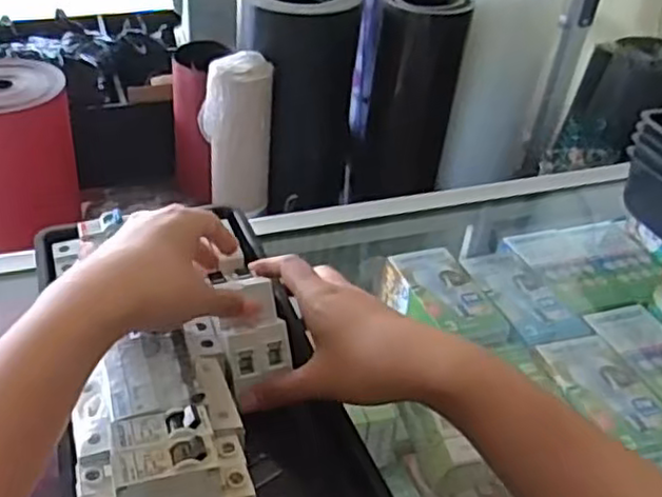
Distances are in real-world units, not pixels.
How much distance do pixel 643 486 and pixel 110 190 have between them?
1468 millimetres

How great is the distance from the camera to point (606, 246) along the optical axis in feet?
2.469

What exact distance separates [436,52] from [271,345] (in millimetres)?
1125

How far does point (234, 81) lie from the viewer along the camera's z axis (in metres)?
1.262

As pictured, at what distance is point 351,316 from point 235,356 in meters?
0.075

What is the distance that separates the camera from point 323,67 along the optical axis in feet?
4.622

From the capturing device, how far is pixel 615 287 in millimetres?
711

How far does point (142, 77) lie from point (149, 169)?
0.843 feet

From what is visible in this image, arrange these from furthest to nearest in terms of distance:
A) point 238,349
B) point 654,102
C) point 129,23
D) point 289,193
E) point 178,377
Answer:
point 129,23 → point 289,193 → point 654,102 → point 238,349 → point 178,377

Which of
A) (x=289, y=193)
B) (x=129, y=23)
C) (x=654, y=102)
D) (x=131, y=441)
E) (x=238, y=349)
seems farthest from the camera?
(x=129, y=23)

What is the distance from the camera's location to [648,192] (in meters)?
0.649

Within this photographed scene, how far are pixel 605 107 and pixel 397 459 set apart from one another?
33.39 inches

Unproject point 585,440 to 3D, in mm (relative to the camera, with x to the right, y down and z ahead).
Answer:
(102, 79, 312)

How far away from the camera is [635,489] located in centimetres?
30.4

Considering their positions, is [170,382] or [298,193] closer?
[170,382]

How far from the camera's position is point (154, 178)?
1858 mm

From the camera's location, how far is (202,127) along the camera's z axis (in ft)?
4.529

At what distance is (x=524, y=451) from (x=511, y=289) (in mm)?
376

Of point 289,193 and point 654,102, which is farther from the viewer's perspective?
point 289,193

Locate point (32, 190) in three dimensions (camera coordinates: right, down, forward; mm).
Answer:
(-611, -119, 1378)

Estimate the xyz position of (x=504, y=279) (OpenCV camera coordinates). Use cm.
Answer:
(15.8, 2.9, 69.6)

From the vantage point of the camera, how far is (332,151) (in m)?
1.530

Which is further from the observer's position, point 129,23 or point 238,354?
point 129,23
